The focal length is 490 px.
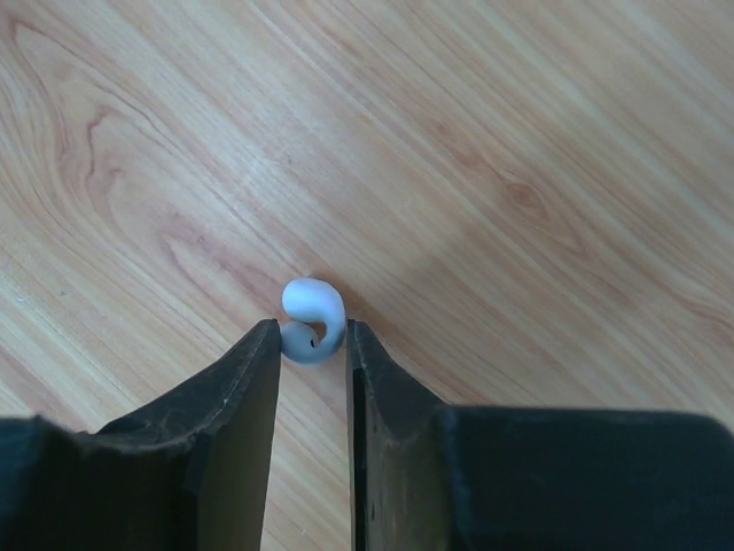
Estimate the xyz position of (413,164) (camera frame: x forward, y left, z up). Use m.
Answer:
(0.141, -0.013, 0.031)

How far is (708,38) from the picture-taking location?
12.4 centimetres

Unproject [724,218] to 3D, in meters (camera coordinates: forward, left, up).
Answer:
(0.133, -0.091, 0.015)

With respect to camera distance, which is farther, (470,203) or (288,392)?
(288,392)

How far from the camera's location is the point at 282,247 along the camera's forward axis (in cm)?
15.2

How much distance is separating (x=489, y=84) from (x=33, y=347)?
0.183 metres

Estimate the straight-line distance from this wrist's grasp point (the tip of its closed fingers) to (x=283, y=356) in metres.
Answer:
0.019

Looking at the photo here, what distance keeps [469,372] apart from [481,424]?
0.122m

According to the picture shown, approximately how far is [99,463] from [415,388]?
0.059m

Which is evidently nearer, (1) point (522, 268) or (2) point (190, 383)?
(2) point (190, 383)

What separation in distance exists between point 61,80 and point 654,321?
193 millimetres

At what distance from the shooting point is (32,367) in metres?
0.180

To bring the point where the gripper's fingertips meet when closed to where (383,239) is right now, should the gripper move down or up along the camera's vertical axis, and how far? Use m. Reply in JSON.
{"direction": "up", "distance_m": 0.028}

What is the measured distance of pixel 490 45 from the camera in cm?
13.1

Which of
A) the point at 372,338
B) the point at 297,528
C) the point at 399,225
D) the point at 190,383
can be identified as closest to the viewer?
the point at 190,383

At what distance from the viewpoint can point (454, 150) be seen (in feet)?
0.454

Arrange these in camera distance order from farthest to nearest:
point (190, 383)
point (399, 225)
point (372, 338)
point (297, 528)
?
point (297, 528), point (399, 225), point (372, 338), point (190, 383)

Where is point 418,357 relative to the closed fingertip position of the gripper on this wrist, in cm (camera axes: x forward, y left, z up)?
(0.6, -3.4, -0.8)

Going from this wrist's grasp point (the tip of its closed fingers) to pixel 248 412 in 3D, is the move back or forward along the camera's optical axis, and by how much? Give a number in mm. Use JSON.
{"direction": "back", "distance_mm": 53}

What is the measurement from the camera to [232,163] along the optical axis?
14.9cm

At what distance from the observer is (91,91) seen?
15.0cm

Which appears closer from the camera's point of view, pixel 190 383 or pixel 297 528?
pixel 190 383

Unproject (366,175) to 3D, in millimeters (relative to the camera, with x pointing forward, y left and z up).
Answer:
(143, 0, 29)

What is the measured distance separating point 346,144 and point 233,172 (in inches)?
1.44

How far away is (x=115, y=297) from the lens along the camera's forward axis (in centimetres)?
16.7

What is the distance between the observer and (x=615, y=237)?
13.8 cm
